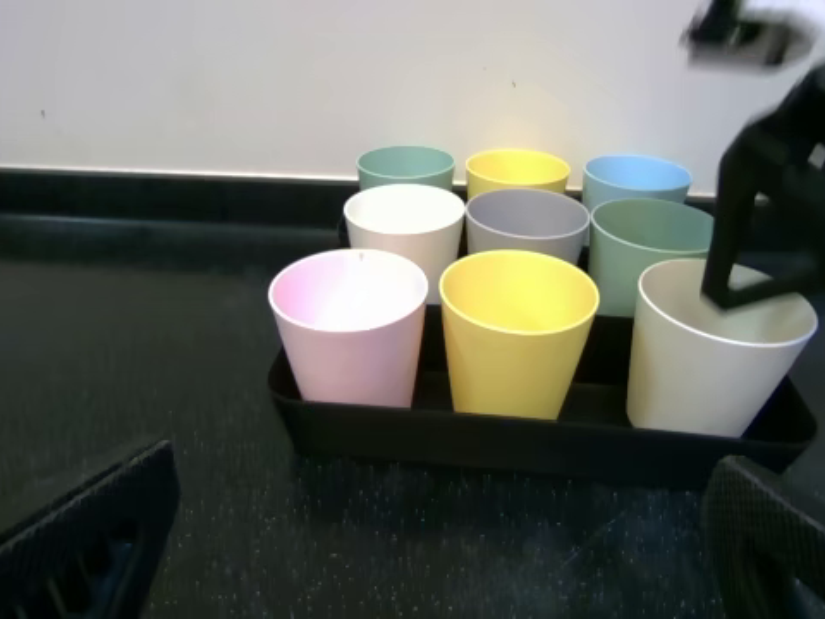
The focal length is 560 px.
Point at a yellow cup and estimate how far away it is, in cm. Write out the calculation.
Location: (519, 336)
Edge pixels: (445, 327), (587, 340)
Size in pixels = sqrt((587 - 445)^2 + (340 - 327)^2) = 143 px
Real size ≈ 7.2 cm
Distance = focal length * real size / size in pixels = 560 * 7.2 / 143 = 28.2 cm
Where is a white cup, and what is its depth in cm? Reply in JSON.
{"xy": [717, 351], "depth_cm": 26.0}
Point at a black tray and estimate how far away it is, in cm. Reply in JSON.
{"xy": [545, 446], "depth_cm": 28.7}
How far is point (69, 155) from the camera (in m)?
0.60
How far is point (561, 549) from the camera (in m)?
0.27
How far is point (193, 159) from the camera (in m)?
0.59
